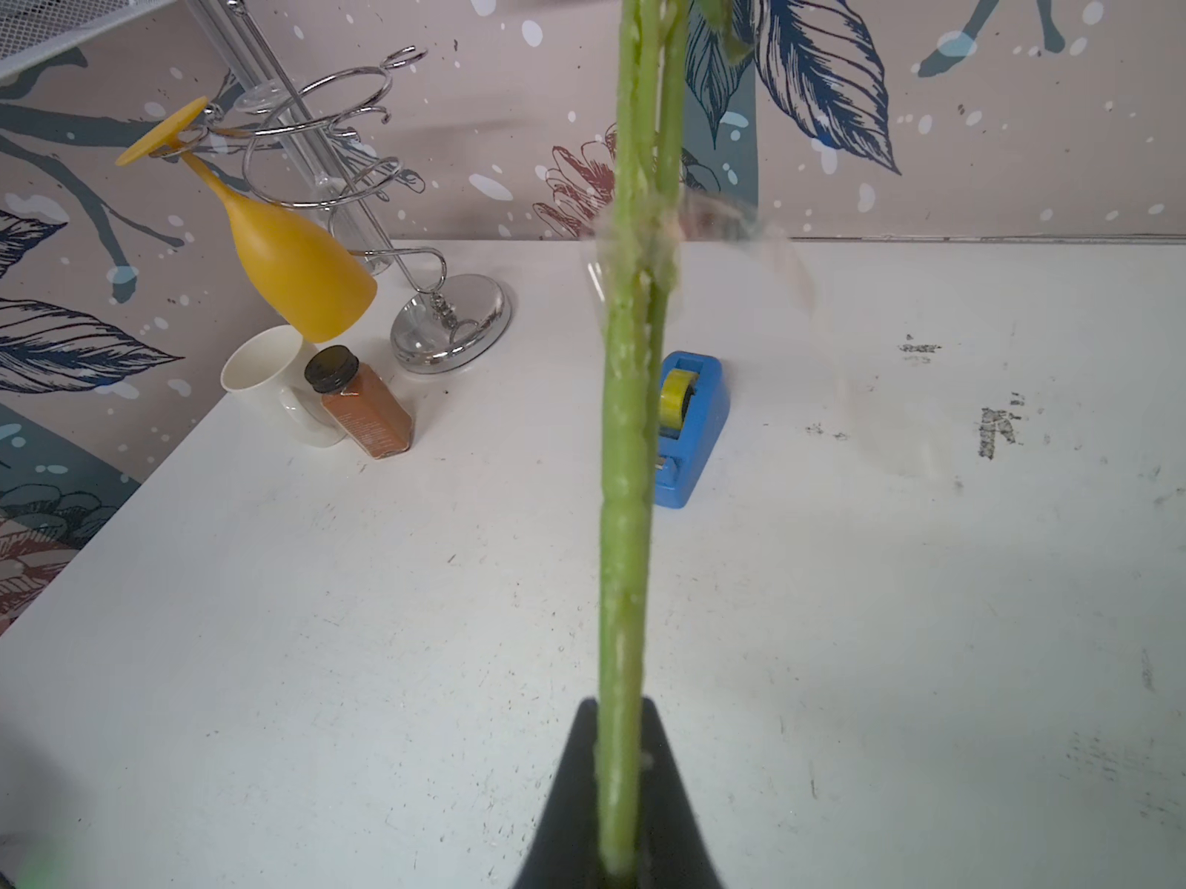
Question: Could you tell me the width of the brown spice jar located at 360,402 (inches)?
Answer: 2.0 in

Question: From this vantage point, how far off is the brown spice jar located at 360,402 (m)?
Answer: 0.445 m

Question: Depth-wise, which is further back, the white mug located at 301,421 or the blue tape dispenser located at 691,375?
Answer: The white mug

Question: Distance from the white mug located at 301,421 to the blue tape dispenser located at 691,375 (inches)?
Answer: 14.4 in

